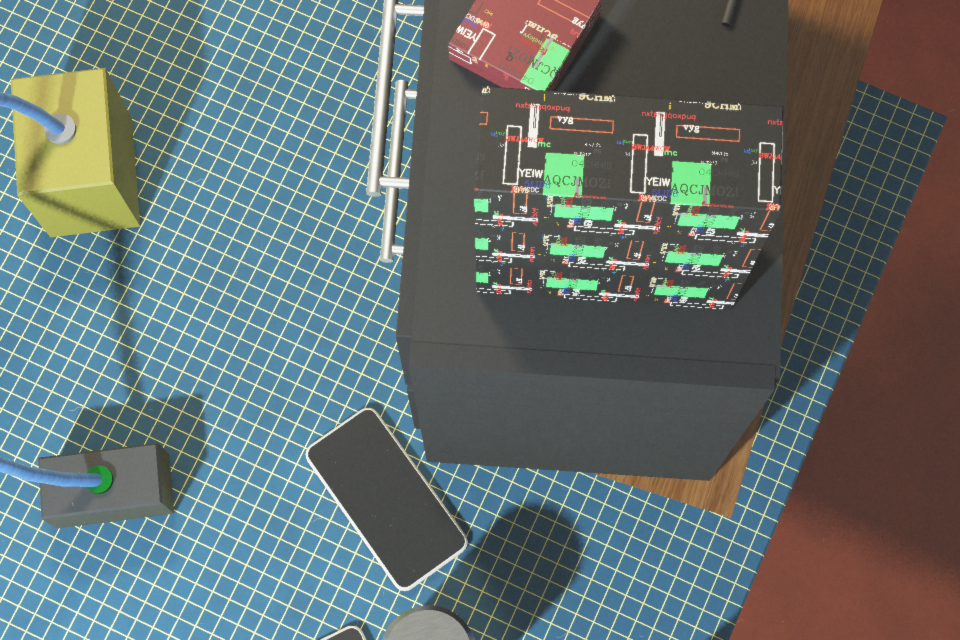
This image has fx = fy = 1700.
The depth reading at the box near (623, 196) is 93 centimetres.
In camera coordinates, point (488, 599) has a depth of 141 centimetres.
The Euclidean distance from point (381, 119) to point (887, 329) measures 128 centimetres.
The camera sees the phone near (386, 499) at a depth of 142 centimetres.
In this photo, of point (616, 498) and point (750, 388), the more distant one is point (616, 498).
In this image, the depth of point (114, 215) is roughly 146 centimetres.
